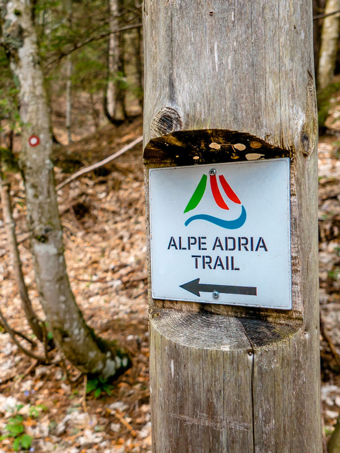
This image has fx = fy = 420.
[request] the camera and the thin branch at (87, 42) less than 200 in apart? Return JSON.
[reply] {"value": true}
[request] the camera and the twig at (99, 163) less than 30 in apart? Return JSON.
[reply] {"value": false}
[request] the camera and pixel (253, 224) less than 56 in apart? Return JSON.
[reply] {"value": true}
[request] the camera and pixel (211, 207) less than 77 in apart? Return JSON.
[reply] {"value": true}
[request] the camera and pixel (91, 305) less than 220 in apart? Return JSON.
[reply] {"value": true}
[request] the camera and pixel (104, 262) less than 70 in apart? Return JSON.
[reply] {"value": false}
